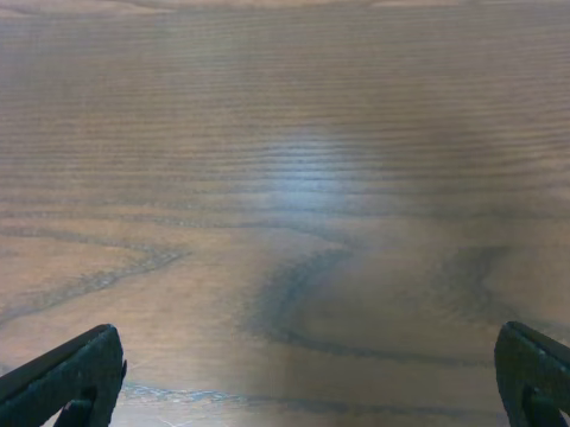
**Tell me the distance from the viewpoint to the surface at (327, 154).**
roughly 8.4in

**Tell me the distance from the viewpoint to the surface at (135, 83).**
roughly 9.6in

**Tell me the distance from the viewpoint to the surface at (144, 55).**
roughly 10.0in

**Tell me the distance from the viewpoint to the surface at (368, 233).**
roughly 7.6in

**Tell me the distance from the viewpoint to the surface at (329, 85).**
roughly 9.2in

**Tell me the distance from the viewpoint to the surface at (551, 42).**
roughly 9.4in

